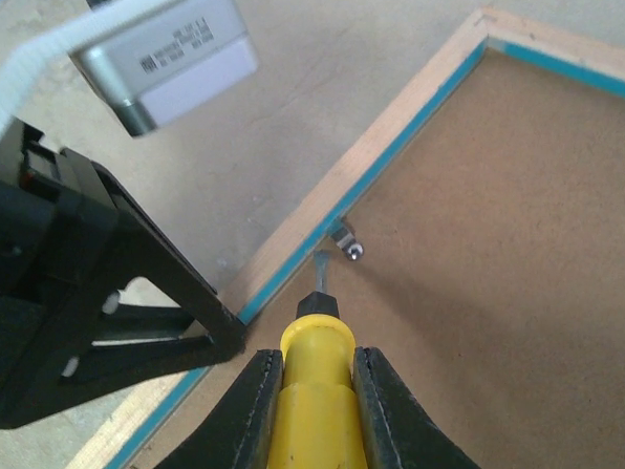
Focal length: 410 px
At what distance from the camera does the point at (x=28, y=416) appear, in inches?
About 4.2 inches
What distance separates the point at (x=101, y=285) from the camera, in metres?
About 0.106 metres
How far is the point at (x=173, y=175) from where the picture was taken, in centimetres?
About 23.2 centimetres
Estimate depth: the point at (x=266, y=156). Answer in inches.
About 8.5 inches
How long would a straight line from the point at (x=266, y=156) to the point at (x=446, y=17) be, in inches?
About 4.8 inches
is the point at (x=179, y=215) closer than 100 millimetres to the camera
No
